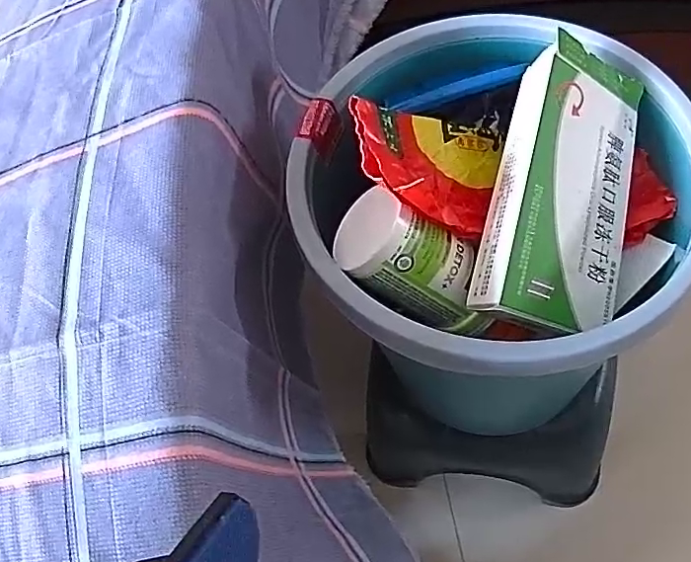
Input: What is the depth value of the surface at (183, 423)?
Output: 21.8 centimeters
Input: ok so the surface at (198, 470) and the surface at (319, 186), which one is further away from the camera in this shot
Output: the surface at (319, 186)
Input: In this photo, does the surface at (495, 538) lie less than 45 centimeters from the point the shot was taken from?
Output: no
Input: What's the camera's distance to the surface at (33, 26)?
Output: 37.8 centimeters
Input: Range to the surface at (604, 386)?
Output: 53.0 centimeters
Input: For the log: distance between the surface at (495, 538) and the surface at (604, 386)?
Output: 21.9 centimeters
Input: For this image, determine the depth of the surface at (362, 234).
Output: 30.0 centimeters
